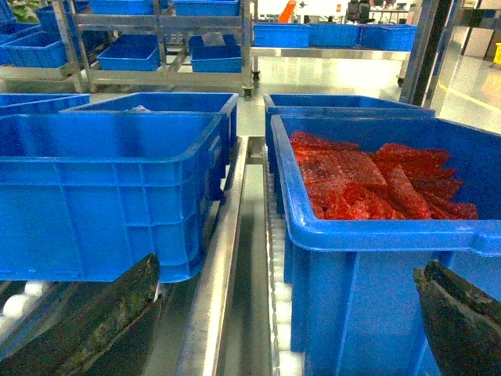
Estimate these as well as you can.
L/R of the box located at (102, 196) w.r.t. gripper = Left.
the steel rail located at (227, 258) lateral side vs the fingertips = Left.
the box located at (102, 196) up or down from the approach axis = Down.
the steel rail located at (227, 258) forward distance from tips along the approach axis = 242 millimeters.
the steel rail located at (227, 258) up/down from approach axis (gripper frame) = 215 millimeters down.
